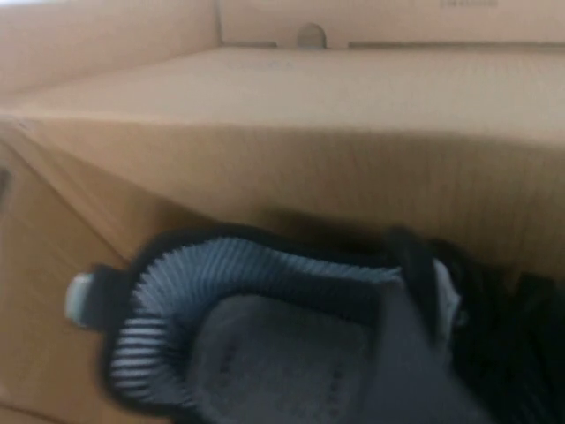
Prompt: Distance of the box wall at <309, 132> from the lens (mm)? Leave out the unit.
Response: 167

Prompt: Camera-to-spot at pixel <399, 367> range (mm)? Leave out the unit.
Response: 82

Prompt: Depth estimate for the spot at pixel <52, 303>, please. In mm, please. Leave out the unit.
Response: 213

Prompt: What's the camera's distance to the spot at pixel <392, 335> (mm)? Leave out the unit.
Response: 93

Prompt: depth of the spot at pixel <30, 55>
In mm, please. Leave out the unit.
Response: 227

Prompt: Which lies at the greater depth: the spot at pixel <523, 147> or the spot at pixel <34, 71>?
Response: spot at pixel <34, 71>

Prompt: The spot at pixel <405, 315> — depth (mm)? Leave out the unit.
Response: 98

